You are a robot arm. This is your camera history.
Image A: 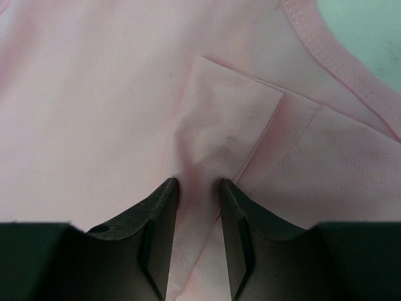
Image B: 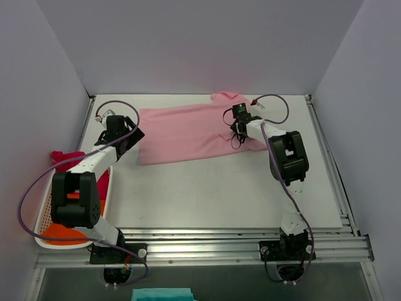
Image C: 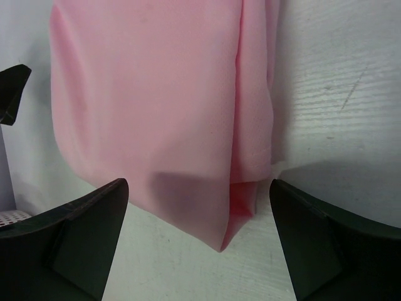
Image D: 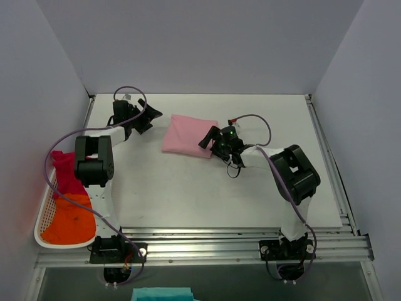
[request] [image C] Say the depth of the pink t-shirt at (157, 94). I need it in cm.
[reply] 16.5cm
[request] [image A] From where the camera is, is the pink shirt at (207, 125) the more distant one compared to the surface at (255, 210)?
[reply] Yes
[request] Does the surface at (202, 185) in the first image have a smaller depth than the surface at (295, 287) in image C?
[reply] No
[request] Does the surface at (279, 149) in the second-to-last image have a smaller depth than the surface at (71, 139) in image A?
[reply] Yes
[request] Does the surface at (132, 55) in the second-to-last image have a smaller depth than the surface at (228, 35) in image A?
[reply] No
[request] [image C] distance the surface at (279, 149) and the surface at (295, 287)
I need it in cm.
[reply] 7.1cm
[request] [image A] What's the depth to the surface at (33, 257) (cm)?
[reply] 3.1cm
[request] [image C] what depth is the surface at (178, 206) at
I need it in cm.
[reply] 15.9cm
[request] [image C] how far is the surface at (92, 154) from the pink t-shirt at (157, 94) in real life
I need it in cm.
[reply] 9.0cm
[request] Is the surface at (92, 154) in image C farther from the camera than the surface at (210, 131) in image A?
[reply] Yes
